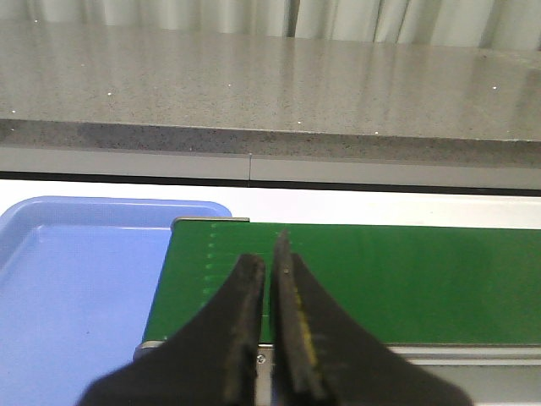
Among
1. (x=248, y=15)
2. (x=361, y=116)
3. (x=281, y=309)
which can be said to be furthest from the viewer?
(x=248, y=15)

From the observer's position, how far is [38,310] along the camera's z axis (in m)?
0.403

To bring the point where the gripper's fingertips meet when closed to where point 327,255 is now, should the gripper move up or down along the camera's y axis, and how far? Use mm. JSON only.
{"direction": "down", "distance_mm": 32}

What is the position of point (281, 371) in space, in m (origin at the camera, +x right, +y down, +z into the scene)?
(0.002, 0.043, 0.098)

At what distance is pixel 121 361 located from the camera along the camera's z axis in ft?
1.190

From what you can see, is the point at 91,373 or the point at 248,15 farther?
the point at 248,15

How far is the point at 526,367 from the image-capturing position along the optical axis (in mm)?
334

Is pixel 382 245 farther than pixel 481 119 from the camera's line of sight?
No

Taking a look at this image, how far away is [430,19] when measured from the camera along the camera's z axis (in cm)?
106.0

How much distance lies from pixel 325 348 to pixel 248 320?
16 millimetres

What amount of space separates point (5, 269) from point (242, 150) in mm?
313

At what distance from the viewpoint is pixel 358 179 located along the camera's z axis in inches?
24.56

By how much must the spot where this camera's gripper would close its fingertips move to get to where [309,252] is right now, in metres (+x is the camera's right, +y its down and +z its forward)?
(0.037, 0.030, 0.280)

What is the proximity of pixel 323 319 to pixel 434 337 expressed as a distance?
0.284 m

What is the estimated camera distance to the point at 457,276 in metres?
0.379

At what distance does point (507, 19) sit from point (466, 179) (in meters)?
0.696

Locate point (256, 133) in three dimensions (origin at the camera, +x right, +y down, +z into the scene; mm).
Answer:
(-20, -73, 575)

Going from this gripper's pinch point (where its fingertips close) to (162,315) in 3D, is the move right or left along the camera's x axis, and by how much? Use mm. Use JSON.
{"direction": "left", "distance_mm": 83}

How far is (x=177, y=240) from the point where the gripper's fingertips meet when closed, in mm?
298

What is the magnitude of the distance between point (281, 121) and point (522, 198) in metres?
0.386

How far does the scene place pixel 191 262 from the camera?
0.376 m

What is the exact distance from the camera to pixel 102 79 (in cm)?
70.4

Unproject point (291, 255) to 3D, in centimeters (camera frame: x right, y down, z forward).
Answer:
(0.5, 1.9, 11.2)

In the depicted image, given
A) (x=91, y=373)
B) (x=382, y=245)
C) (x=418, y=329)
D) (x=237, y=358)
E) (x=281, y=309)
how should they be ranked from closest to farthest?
(x=237, y=358) < (x=281, y=309) < (x=418, y=329) < (x=91, y=373) < (x=382, y=245)

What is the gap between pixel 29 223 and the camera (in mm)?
497

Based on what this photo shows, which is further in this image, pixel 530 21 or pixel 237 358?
pixel 530 21

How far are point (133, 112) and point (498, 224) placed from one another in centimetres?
53.2
